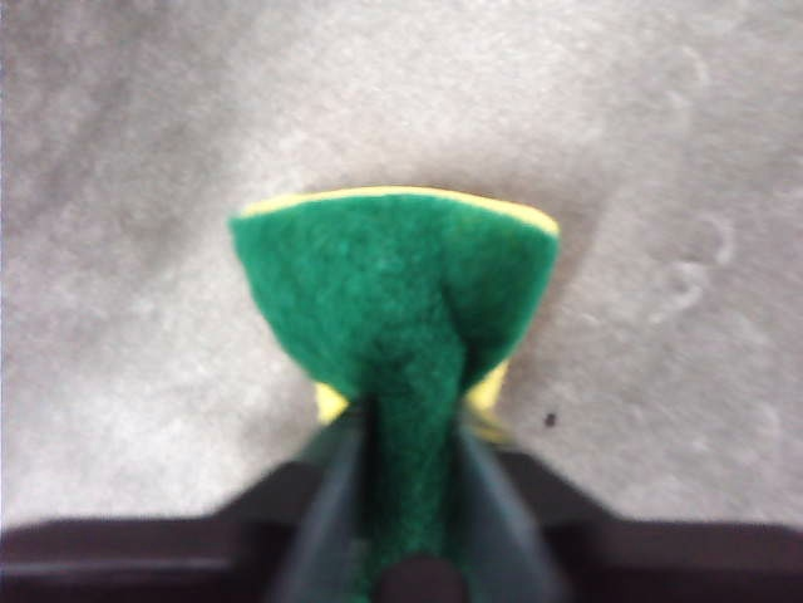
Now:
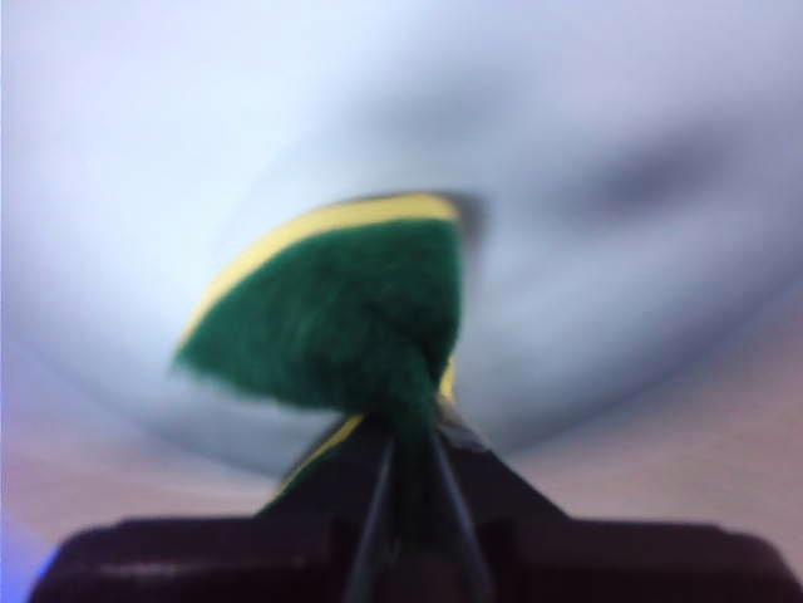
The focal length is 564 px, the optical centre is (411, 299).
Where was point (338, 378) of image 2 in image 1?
moved
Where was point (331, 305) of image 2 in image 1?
moved
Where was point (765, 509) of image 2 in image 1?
out of view
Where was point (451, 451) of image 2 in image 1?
on the gripper
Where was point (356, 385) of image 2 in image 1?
moved
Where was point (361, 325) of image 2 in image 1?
moved
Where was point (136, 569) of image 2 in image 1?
on the gripper
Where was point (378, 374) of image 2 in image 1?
moved
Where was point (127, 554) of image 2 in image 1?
on the gripper
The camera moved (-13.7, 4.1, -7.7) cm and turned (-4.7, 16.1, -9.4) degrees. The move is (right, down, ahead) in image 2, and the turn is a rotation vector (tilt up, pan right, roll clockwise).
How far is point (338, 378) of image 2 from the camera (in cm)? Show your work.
Same point in image 1: it moved, so can't triangulate
Estimated depth ≈ 14.5 cm
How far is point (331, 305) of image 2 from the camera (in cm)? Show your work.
Same point in image 1: it moved, so can't triangulate
Estimated depth ≈ 16.2 cm
